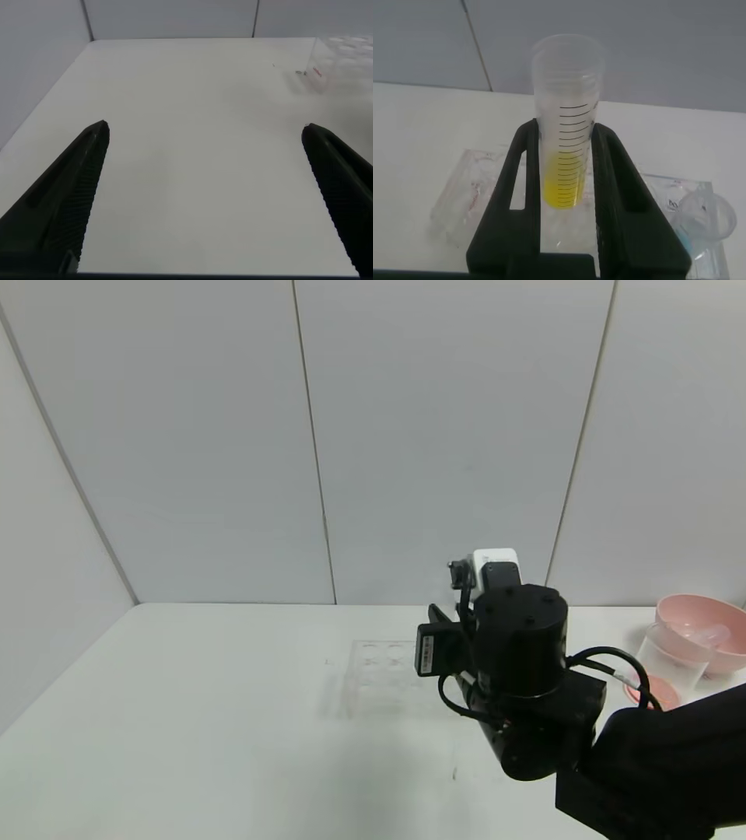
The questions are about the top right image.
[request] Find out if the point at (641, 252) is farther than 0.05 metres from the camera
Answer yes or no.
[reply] Yes.
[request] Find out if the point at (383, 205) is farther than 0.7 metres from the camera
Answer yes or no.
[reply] No.
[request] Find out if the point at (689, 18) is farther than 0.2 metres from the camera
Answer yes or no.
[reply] Yes.
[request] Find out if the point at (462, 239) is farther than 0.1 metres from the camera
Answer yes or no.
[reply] Yes.
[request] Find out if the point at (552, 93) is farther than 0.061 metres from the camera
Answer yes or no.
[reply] Yes.
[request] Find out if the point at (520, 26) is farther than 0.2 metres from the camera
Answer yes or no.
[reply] Yes.
